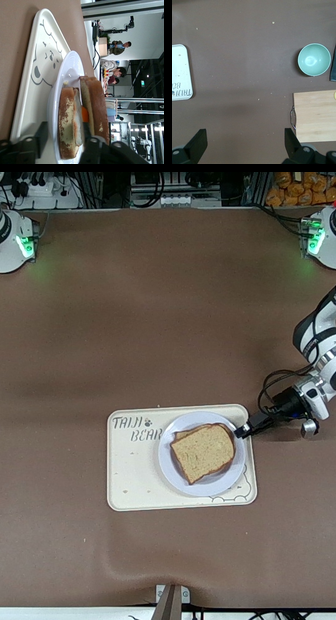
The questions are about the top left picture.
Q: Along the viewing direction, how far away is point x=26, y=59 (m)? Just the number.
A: 0.156
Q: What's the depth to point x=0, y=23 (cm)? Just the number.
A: 12.2
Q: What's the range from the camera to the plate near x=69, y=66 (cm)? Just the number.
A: 23.1
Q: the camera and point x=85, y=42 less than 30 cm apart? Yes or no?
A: no
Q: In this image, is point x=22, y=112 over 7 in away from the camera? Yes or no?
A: no
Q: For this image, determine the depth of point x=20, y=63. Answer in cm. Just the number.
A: 15.0
